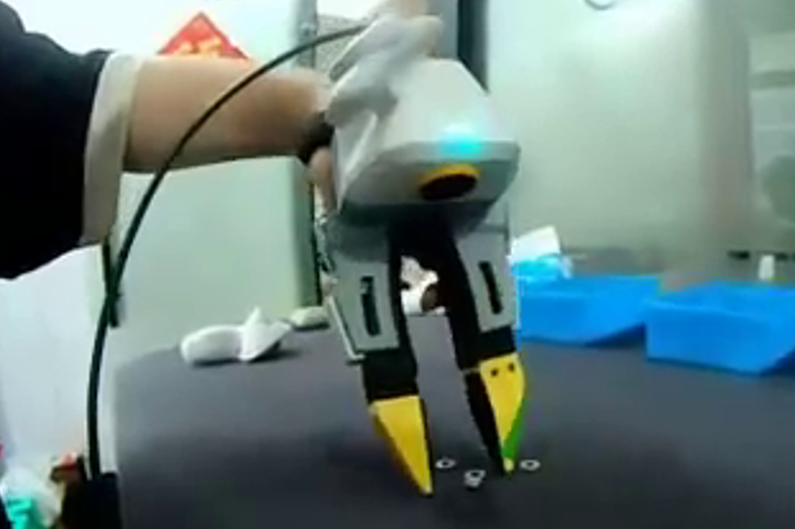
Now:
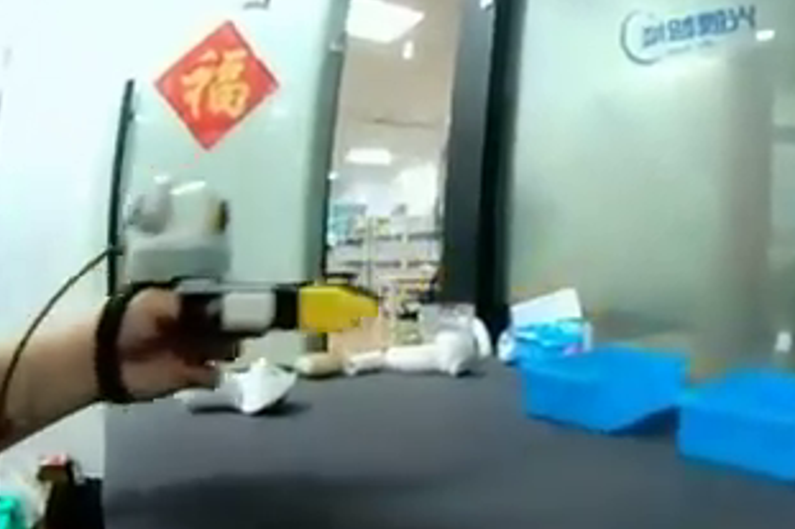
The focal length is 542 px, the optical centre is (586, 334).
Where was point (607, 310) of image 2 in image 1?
[585, 245]
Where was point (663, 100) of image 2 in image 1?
[623, 42]
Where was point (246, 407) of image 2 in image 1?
[244, 356]
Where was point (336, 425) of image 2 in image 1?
[327, 366]
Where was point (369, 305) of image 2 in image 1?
moved
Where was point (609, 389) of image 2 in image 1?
[584, 308]
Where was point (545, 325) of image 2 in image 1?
[526, 262]
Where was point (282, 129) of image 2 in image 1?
hidden
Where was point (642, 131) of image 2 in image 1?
[606, 72]
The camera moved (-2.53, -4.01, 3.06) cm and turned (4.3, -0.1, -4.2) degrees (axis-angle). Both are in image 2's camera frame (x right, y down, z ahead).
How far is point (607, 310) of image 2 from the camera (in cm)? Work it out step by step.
In image 1: (585, 245)
Lens distortion: small
Without the rotation = (585, 245) rotated by (-4.3, 0.1, 4.2) degrees = (591, 287)
Shift in y = 287 − 310 = -23 px
Pixels from centre = 287 − 334 = -47 px
Depth = (focal length × move down − pixels from centre × move ahead) ÷ shift = (542 × (-4.01) − (-47) × 3.06) ÷ (-23) = (-2173.42 − (-143.82)) ÷ (-23) = -2029.6 ÷ (-23) = 88.2 cm
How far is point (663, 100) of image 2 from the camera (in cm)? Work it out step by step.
In image 1: (623, 42)
Lens distortion: too large to triangulate
Estimated depth ≈ 76.2 cm
